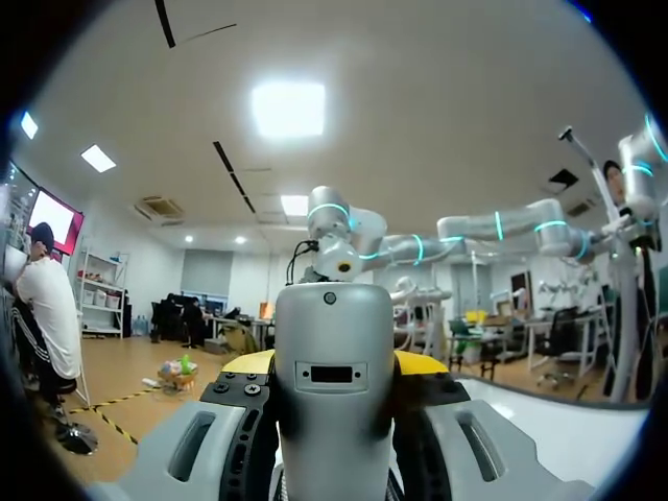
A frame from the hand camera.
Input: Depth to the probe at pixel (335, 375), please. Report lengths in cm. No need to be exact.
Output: The depth is 7 cm.
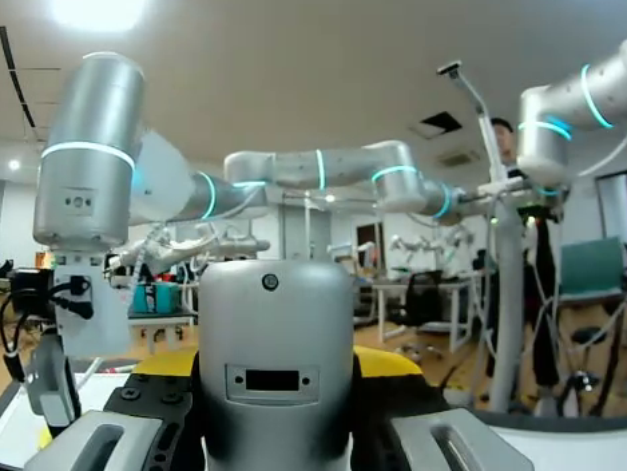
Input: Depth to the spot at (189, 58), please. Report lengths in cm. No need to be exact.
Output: The depth is 180 cm.
